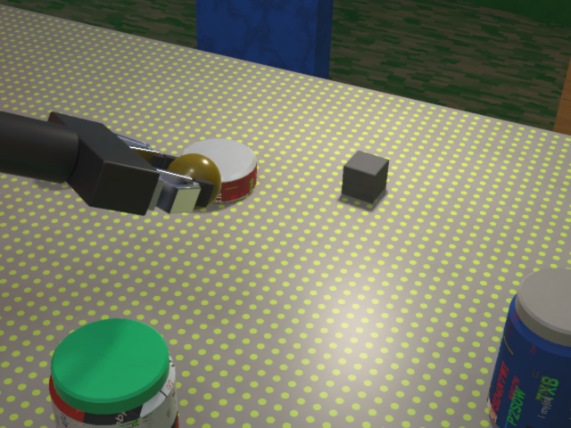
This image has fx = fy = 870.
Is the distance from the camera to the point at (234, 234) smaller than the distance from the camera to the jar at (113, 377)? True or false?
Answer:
False
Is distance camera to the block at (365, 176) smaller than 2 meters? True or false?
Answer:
True
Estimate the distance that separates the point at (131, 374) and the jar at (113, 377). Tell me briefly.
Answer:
approx 0.012 meters
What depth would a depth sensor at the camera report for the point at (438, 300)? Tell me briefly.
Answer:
Roughly 0.814 meters.
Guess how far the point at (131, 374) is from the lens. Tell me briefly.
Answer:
Somewhere near 0.585 meters.
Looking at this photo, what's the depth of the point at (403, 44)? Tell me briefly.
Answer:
The depth is 3.338 meters.
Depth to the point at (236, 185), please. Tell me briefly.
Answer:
I'd say 0.919 meters.
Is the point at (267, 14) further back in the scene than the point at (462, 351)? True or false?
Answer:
True
